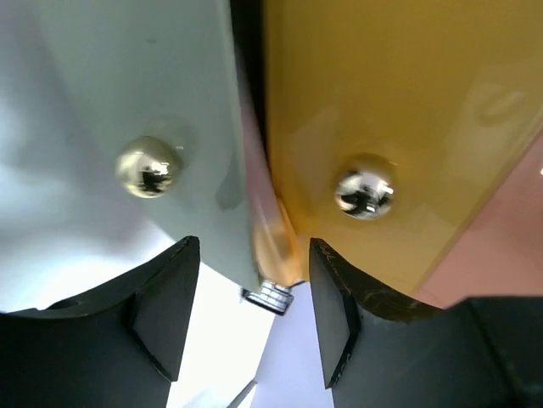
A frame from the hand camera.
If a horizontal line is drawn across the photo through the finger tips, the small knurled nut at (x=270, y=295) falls below it.
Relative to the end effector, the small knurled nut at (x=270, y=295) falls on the right.
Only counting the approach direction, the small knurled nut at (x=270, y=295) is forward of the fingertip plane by 5.5 in.
